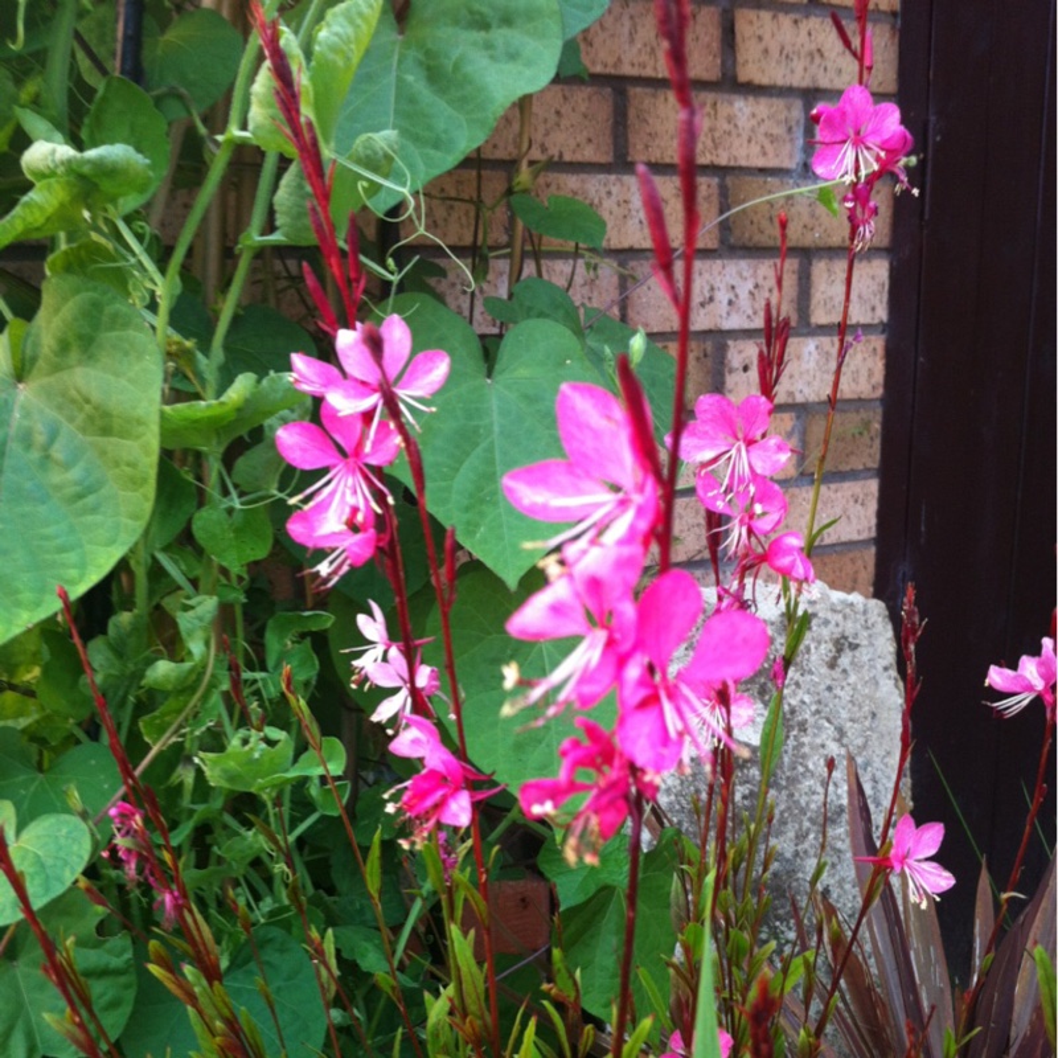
**Question:** 5.3 meters — is the spot at pixel 942,356 closer than that to the camera? Answer yes or no.
**Answer:** Yes

**Question:** Estimate the camera's range to the speckled brick at pixel 497,288.
**Answer:** 2.07 meters

**Question:** If I'm looking through this camera, how far away is the rough stone block at pixel 817,732?
**Answer:** 2.10 meters

**Question:** Work out how far the spot at pixel 15,609 is from the camera's viewpoint.
**Answer:** 1.38 meters

**Question:** Based on this photo, what's the distance between the spot at pixel 58,642 and the spot at pixel 15,609?
**Answer:** 0.17 meters

**Question:** Let me check the distance from the speckled brick at pixel 497,288 to the rough stone block at pixel 817,732.
**Answer:** 0.64 meters

**Question:** What's the range from the camera to the spot at pixel 58,642?
**Answer:** 1.54 meters

